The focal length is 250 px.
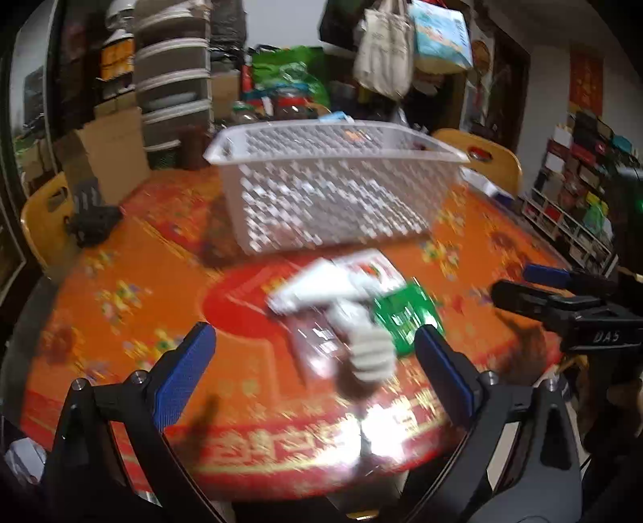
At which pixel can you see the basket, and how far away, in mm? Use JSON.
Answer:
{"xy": [334, 188], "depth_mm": 239}

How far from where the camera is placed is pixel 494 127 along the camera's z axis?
1551 millimetres

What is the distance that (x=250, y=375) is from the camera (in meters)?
0.176

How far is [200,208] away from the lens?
15.16 inches

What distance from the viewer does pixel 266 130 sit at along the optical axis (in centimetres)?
36.3

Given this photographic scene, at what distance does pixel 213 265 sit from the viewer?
276 millimetres

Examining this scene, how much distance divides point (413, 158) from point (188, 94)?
0.666 meters

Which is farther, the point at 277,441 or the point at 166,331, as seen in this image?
the point at 166,331

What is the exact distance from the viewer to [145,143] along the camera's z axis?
0.540 meters

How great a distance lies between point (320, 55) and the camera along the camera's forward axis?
956mm

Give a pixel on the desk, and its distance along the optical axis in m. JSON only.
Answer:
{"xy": [133, 289], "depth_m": 0.235}

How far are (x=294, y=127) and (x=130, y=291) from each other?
0.345 metres

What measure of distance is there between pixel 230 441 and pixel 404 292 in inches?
7.87

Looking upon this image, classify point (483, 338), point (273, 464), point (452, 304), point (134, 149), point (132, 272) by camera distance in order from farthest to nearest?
point (134, 149), point (132, 272), point (452, 304), point (483, 338), point (273, 464)

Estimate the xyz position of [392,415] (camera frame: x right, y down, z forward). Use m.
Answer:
(0.058, 0.121, 0.149)

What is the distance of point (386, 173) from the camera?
239 mm

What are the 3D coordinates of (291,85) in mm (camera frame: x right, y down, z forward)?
(-114, -798, 978)

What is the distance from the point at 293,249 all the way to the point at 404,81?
2.949ft

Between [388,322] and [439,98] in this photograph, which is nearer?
[388,322]
